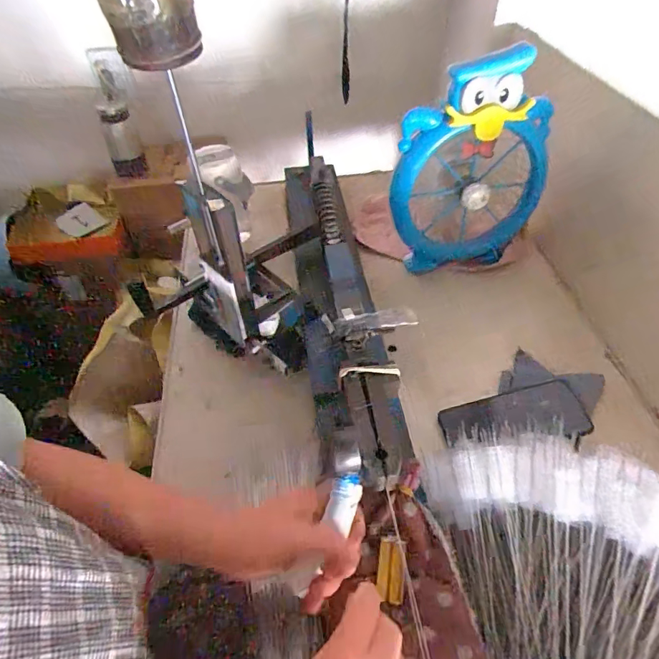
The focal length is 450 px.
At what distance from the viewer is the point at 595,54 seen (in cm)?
105.3

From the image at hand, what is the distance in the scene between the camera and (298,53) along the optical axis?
1.165m

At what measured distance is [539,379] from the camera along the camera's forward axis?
583 mm

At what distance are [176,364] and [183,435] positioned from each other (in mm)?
111

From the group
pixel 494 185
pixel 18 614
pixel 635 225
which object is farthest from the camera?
pixel 494 185

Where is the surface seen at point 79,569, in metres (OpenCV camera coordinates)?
(-0.149, 0.143, 0.271)

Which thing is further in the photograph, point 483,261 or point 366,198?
point 366,198

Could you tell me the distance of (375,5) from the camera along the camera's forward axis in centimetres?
102.1

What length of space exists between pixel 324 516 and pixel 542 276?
0.528 metres

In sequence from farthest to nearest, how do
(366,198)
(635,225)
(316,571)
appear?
(366,198) > (635,225) > (316,571)

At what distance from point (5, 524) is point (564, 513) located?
0.382 metres

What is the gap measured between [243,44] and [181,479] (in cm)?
102.5

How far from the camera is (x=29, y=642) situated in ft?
0.742

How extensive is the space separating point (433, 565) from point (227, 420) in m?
0.316

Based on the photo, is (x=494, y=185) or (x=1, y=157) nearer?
(x=494, y=185)

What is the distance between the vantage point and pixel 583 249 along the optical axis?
670mm

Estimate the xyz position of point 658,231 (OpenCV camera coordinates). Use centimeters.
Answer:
(43.5, -12.9, 60.1)

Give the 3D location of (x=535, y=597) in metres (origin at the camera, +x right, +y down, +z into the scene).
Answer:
(0.170, 0.221, 0.375)

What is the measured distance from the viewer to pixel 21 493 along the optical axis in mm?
272

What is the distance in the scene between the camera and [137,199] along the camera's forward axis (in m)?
1.233

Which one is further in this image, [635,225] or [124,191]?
[124,191]

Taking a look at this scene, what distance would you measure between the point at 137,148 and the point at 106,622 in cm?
115.7

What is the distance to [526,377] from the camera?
23.32 inches
